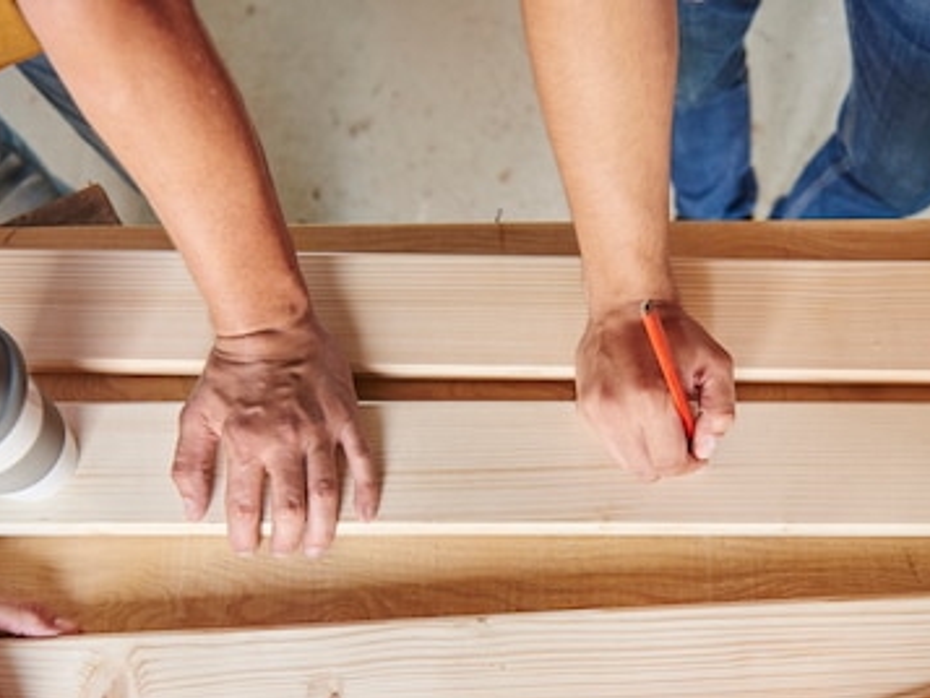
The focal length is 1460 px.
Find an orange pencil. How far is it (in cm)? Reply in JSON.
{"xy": [668, 365], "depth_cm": 84.5}
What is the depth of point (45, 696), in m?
0.850
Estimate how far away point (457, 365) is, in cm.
91.1
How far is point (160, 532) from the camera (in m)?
0.886
